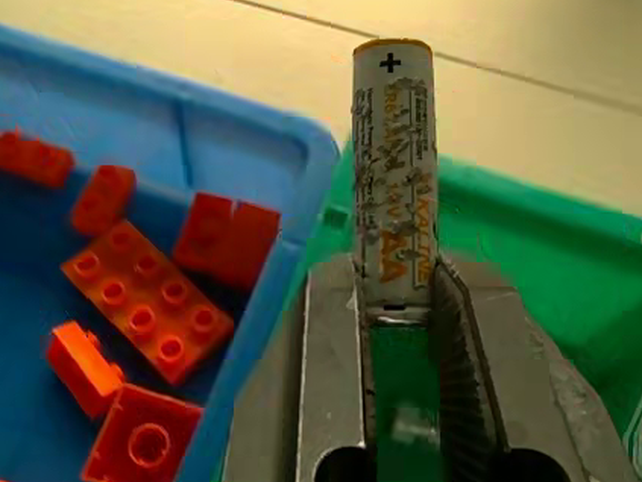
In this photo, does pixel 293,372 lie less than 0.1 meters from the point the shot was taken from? yep
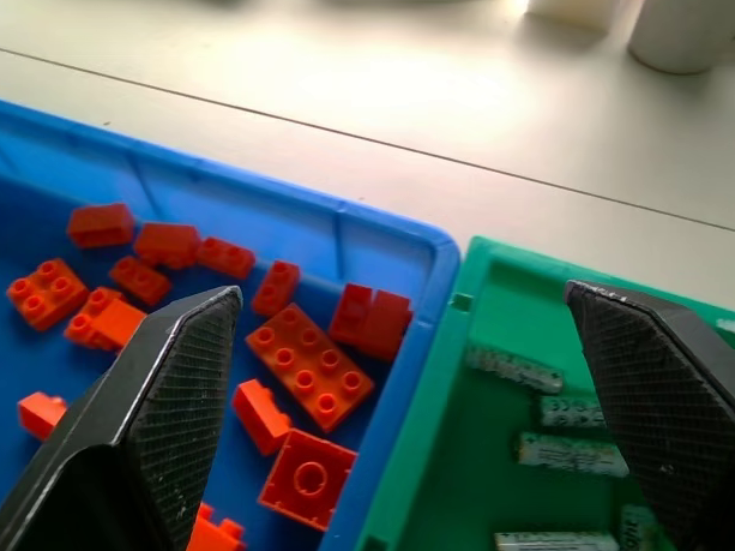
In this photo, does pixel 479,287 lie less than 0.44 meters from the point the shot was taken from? yep
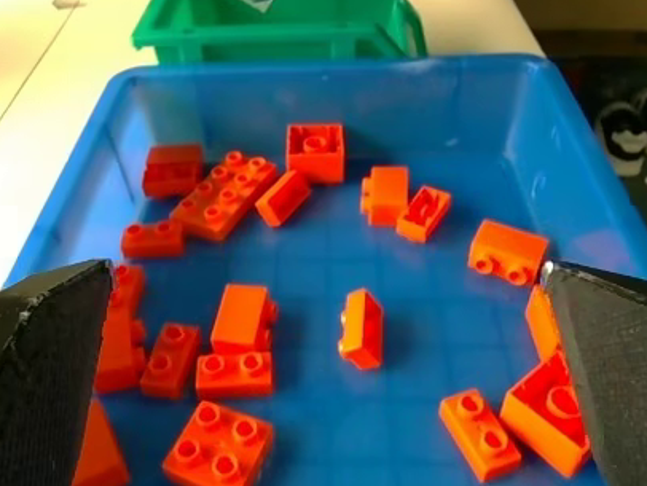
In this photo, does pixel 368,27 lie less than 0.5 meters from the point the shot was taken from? yep
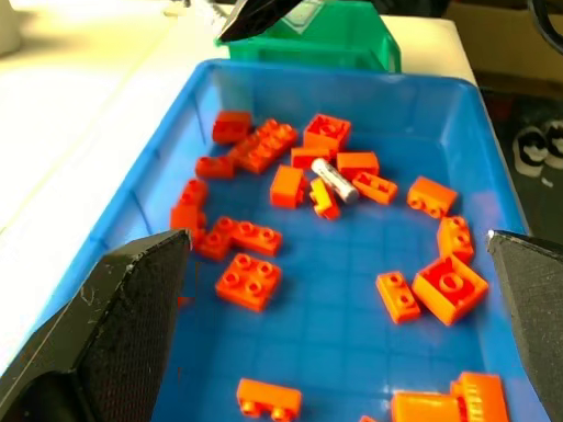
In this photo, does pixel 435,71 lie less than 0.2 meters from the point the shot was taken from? nope
